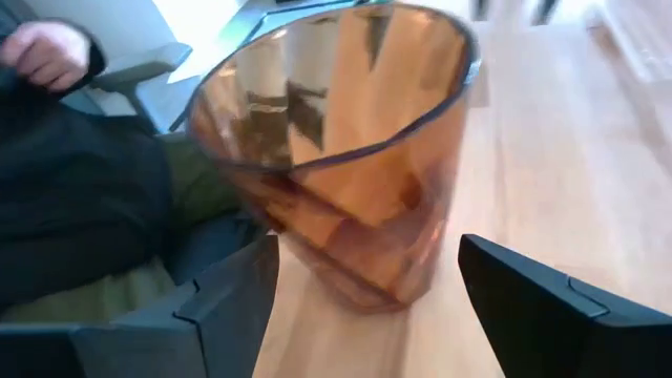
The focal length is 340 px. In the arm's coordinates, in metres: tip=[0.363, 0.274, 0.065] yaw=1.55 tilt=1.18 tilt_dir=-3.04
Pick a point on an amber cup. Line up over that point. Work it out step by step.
Amber cup: at (328, 110)
Spot straight below the gripper: (374, 247)
Error right in the image ≈ -0.013 m
Error up in the image ≈ 0.069 m
Image right, in the arm's axes = (cos(yaw), sin(yaw)) = (cos(1.55), sin(1.55)) = (0.021, 1.000)
Image up, in the arm's axes = (-sin(yaw), cos(yaw)) = (-1.000, 0.021)
Move = error right × image right + error up × image up = -0.013 × (0.021, 1.000) + 0.069 × (-1.000, 0.021) = (-0.069, -0.012) m
New position = tip + move = (0.363, 0.274) + (-0.069, -0.012) = (0.294, 0.262) m
Length of the move = √((-0.069)² + (-0.012)²) = 0.070 m
Lined up before the move (within 0.02 m)? 0.070 ≥ 0.02, so no
